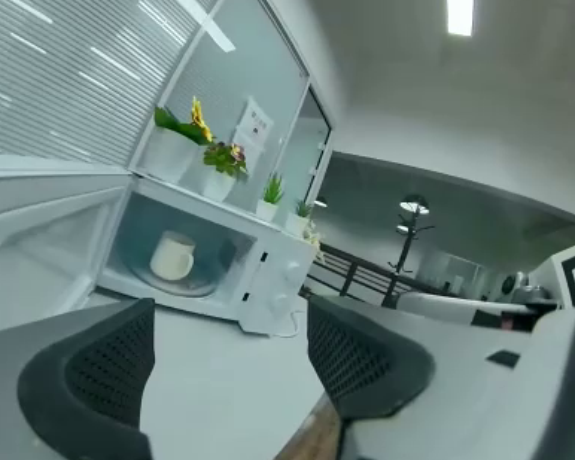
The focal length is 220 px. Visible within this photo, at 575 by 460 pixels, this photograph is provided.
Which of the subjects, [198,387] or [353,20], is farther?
[353,20]

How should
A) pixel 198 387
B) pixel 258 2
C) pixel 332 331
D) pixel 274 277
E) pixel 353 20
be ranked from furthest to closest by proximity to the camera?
pixel 353 20, pixel 258 2, pixel 274 277, pixel 198 387, pixel 332 331

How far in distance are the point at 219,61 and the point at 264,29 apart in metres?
0.525

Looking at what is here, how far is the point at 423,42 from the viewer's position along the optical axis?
2.055 m

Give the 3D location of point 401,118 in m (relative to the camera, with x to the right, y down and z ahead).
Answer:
(1.458, -1.301, 2.508)

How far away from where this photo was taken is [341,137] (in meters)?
2.802

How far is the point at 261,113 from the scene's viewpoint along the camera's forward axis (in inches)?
56.73

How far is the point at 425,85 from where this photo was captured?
239.6cm

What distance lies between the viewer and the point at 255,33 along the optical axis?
3.669ft

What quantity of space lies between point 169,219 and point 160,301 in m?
0.279

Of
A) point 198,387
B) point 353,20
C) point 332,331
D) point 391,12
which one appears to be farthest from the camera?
point 353,20

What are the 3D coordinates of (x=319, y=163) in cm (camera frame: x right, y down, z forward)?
(41.1, -81.1, 271.5)

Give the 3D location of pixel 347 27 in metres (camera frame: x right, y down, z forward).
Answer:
(0.882, -2.398, 2.117)

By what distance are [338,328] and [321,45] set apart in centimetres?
254.7

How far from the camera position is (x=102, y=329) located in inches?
2.01

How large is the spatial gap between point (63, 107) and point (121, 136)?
0.887ft

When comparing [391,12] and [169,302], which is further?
[391,12]

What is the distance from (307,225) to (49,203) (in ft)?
1.640

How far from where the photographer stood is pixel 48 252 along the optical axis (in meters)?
0.136

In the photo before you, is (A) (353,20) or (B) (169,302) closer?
(B) (169,302)

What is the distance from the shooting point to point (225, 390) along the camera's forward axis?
0.325m

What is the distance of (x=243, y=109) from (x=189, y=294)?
1243 mm

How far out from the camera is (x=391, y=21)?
1.911 metres
